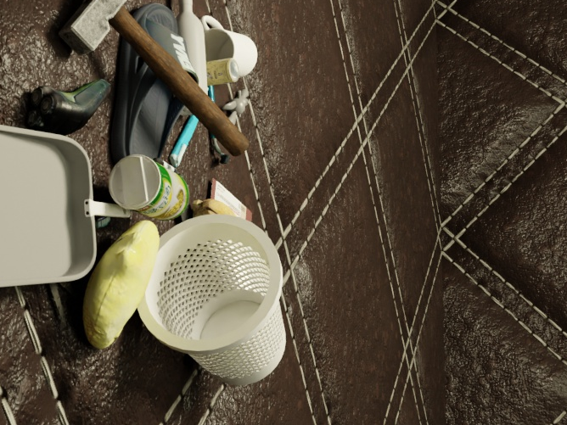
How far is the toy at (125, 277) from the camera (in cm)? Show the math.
Opposite edges: (150, 220), (93, 347)
Actual span parallel to the image plane ≈ 16.9 cm
Span in pixels = √((150 − 93)² + (347 − 220)²) = 139 px
Focal length ≈ 780 px
Distance from the camera = focal length × actual span ÷ span in pixels = 780 × 16.9 ÷ 139 = 94.8 cm
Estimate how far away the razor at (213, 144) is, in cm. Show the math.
Opposite edges: (208, 86), (226, 163)
Actual span parallel to the image plane ≈ 13.0 cm
Span in pixels = √((226 − 208)² + (163 − 86)²) = 79 px
Distance from the camera = focal length × actual span ÷ span in pixels = 780 × 13.0 ÷ 79 = 128.4 cm
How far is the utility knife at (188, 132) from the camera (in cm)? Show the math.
Opposite edges: (211, 86), (170, 166)
Actual span parallel to the image plane ≈ 14.0 cm
Span in pixels = √((211 − 170)² + (166 − 86)²) = 90 px
Distance from the camera = focal length × actual span ÷ span in pixels = 780 × 14.0 ÷ 90 = 121.3 cm
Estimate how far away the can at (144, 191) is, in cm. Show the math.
Opposite edges: (108, 187), (188, 187)
Actual span parallel to the image plane ≈ 10.1 cm
Span in pixels = 188 − 108 = 80 px
Distance from the camera = focal length × actual span ÷ span in pixels = 780 × 10.1 ÷ 80 = 98.5 cm
